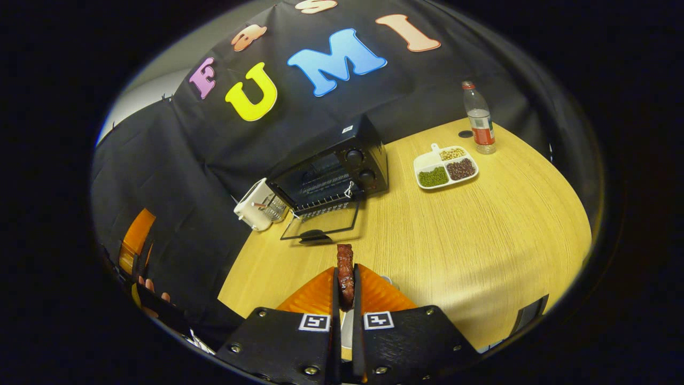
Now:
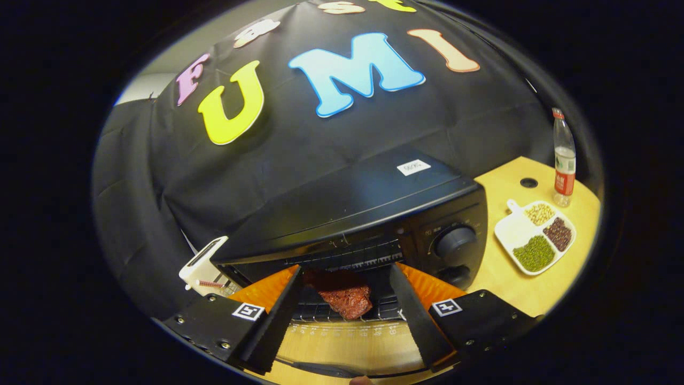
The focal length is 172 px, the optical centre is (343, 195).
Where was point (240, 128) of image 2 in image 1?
[265, 109]
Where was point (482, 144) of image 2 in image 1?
[438, 104]
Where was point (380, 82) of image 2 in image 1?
[353, 69]
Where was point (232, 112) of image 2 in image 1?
[255, 99]
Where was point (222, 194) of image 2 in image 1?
[258, 152]
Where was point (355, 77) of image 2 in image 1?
[336, 68]
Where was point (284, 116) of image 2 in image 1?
[293, 98]
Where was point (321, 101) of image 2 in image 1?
[316, 86]
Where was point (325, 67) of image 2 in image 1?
[313, 63]
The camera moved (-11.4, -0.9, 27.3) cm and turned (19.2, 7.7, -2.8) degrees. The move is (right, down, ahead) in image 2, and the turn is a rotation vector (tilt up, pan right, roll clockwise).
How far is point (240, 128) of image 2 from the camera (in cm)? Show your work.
Same point in image 1: (265, 109)
Lens distortion: too large to triangulate
Depth by eye ≈ 42.5 cm
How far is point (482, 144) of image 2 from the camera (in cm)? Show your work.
Same point in image 1: (438, 104)
Lens distortion: too large to triangulate
Depth by eye ≈ 36.5 cm
